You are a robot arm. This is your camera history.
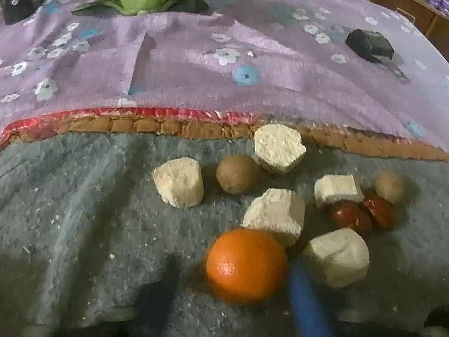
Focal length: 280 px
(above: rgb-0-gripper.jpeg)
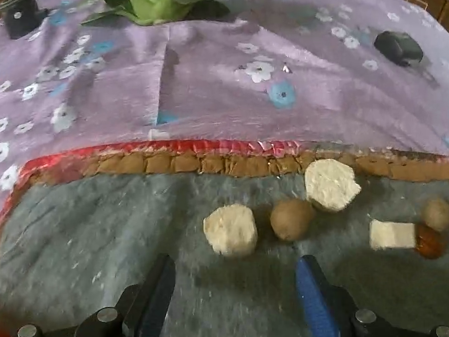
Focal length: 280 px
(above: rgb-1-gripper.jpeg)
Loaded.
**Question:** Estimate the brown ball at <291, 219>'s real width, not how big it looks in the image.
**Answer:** 2.0 centimeters

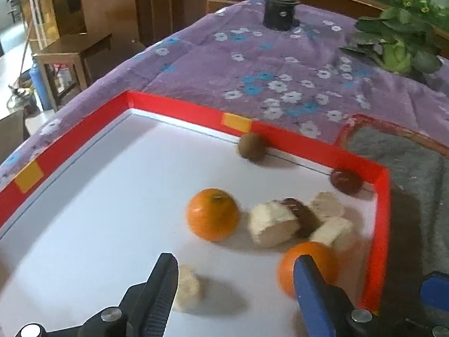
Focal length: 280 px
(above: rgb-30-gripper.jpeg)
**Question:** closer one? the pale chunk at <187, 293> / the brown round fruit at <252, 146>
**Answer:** the pale chunk

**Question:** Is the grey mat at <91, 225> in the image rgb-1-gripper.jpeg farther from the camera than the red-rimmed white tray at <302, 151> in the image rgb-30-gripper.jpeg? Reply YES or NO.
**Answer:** NO

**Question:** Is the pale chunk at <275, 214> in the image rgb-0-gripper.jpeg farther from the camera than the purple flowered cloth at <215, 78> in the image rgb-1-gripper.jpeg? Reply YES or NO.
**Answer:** NO

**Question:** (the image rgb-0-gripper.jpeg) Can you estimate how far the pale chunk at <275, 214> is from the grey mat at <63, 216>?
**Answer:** 10.9 centimeters

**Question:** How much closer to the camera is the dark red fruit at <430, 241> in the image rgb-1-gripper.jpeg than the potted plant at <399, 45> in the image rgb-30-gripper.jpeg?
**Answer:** 22.0 centimeters

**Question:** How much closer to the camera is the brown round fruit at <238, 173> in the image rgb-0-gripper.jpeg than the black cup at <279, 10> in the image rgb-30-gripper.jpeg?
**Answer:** 29.8 centimeters

